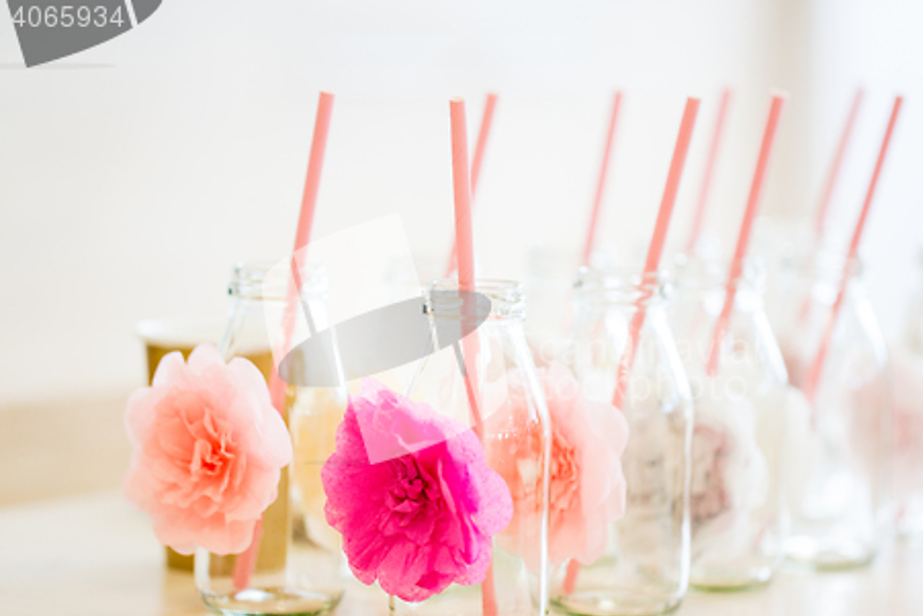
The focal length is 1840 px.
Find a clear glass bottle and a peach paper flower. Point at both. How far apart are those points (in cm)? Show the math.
Clear glass bottle: pixel (510, 457), depth ≈ 68.6 cm
Peach paper flower: pixel (569, 471), depth ≈ 71.2 cm
Difference in the image plane ≈ 2.4 cm
Depth difference = 71.2 - 68.6 = 2.6 cm
Total distance = sqrt(difference in the image plane^2 + depth difference^2) = sqrt(2.4^2 + 2.6^2) = 3.5 cm
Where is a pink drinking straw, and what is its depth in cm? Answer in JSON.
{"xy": [467, 303], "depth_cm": 68.2}
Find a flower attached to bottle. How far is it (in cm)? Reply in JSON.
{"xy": [412, 496], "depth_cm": 65.2}
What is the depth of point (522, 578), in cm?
69.7
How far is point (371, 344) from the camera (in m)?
0.776
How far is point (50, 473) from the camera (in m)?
0.938
